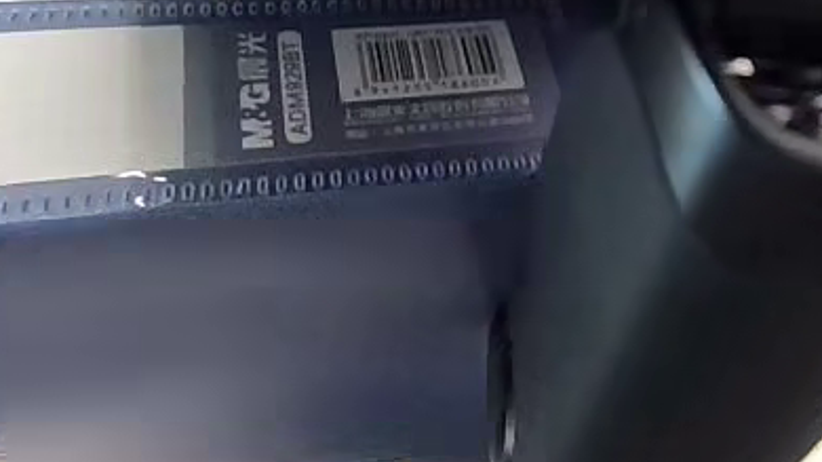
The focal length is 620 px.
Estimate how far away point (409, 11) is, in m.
0.088
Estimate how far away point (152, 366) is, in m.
0.098
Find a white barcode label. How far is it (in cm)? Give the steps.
Position in the image: (412, 58)
Endpoints: (335, 67), (514, 56)
Apparent size = √((514 − 335)² + (67 − 56)²) = 179 px
Physical size ≈ 2.4 cm
Depth = focal length × physical size / apparent size = 620 × 2.4 / 179 = 8.3 cm
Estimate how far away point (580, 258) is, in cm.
6.2
